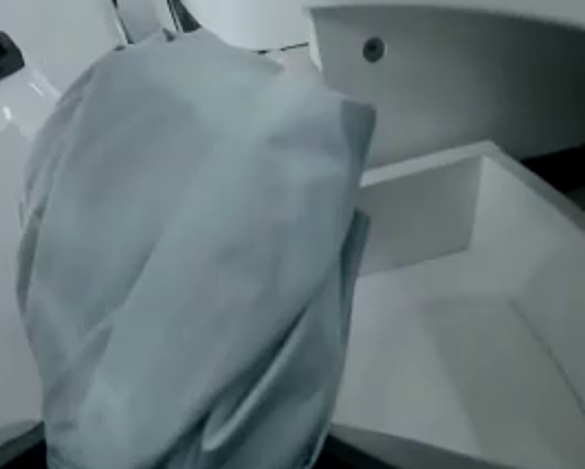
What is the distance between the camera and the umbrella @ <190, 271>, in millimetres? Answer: 56
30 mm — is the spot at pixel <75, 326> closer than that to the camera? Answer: no
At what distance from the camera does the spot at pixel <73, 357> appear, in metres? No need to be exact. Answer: 0.05
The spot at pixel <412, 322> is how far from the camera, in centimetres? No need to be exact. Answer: 26
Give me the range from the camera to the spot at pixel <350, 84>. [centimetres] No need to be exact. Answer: 20
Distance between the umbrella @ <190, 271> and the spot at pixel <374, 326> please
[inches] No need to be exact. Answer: 9
